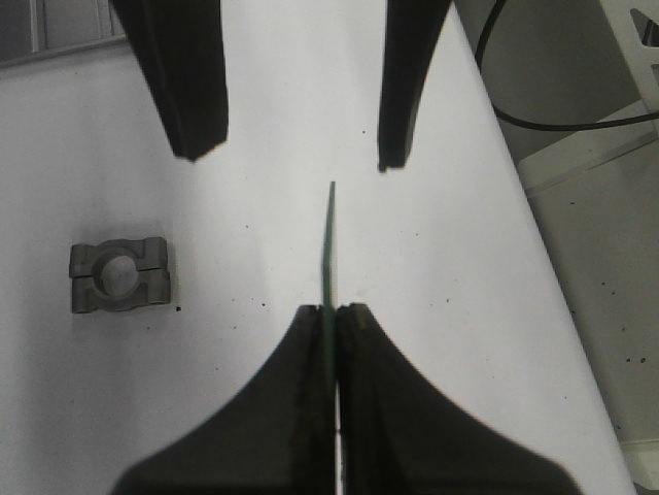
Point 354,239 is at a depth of 29.5 cm.
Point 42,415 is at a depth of 27.2 cm.
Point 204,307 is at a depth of 28.6 cm.
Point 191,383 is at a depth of 27.5 cm.
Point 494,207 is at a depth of 30.0 cm.
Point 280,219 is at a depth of 30.0 cm.
